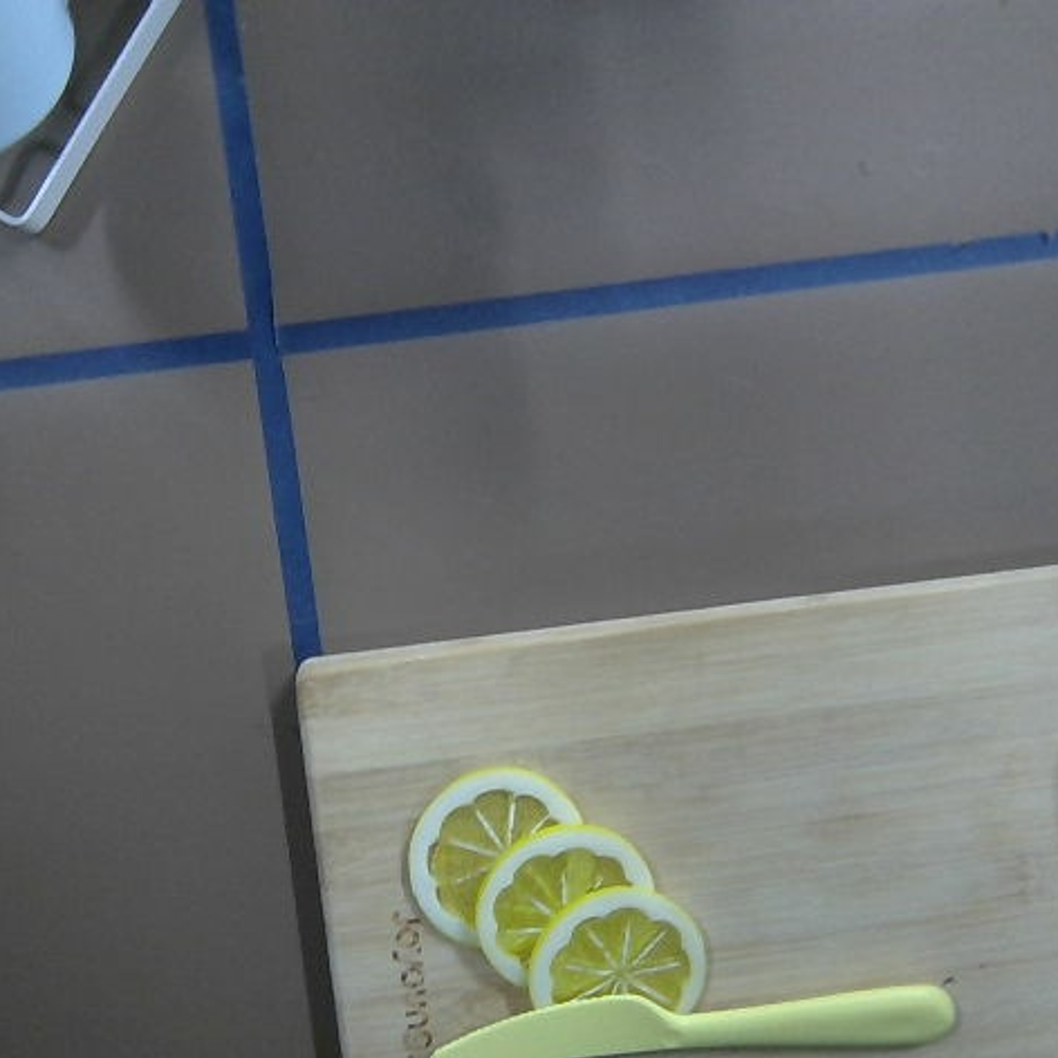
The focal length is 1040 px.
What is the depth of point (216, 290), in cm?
34.3
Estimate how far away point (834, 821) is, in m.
0.345
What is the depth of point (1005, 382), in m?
0.355
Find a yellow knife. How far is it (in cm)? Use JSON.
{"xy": [895, 1014], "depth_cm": 34.6}
